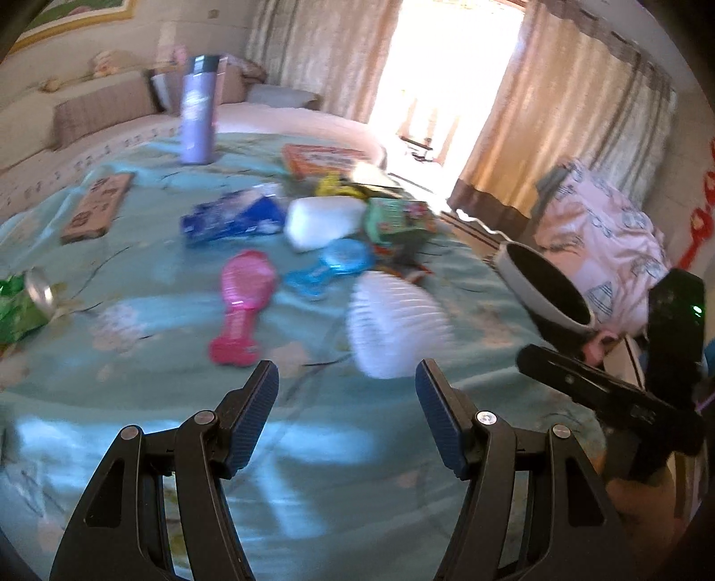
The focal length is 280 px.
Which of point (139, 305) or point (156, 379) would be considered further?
point (139, 305)

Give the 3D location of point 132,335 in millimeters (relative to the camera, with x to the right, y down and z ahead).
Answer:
(-157, 31, 159)

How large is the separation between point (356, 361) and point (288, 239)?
156 millimetres

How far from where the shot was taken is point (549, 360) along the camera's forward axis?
0.421 ft

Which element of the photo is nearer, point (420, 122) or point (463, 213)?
point (463, 213)

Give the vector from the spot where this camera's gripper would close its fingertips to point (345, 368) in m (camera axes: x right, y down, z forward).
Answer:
(0.001, 0.018, 0.060)

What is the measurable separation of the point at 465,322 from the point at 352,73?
2.220 meters

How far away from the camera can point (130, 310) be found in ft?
0.562

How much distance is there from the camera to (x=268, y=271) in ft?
0.732

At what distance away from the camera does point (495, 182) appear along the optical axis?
1.681m

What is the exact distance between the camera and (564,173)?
1.212 m

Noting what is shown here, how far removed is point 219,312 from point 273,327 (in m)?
0.044

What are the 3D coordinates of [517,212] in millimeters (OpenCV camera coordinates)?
(1301, -611, 1712)

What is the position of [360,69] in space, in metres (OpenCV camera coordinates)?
(0.122, -1.706, 1.590)

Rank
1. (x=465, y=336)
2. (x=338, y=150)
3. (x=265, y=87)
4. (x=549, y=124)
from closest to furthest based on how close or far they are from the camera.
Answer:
(x=465, y=336)
(x=338, y=150)
(x=549, y=124)
(x=265, y=87)

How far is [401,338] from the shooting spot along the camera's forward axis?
160mm

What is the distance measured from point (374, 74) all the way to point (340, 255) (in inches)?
82.44

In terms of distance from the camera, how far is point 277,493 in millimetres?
118

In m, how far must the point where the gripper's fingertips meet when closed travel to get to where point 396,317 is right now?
0.052

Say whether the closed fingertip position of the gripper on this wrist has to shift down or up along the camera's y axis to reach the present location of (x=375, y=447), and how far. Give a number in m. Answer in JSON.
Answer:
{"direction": "down", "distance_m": 0.060}

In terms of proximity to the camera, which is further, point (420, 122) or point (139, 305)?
point (420, 122)

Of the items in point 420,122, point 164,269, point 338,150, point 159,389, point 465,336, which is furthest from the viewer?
point 420,122

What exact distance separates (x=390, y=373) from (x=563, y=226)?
1.520 meters

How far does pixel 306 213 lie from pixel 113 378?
0.704ft

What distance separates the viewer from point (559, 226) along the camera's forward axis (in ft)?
3.653

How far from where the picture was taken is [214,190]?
325mm

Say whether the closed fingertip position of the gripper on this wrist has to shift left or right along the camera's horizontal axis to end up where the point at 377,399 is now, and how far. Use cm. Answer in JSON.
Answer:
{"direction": "right", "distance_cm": 2.3}
